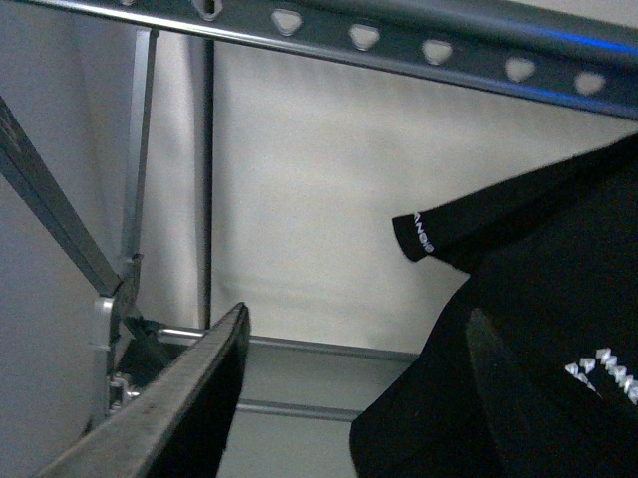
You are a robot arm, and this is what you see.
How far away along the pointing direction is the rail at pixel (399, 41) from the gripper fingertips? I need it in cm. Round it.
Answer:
22 cm
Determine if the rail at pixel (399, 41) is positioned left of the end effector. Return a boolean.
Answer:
false
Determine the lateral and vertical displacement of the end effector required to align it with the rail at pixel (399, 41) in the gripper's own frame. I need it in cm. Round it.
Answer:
right 4 cm; up 5 cm
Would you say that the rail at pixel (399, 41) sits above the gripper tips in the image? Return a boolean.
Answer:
true
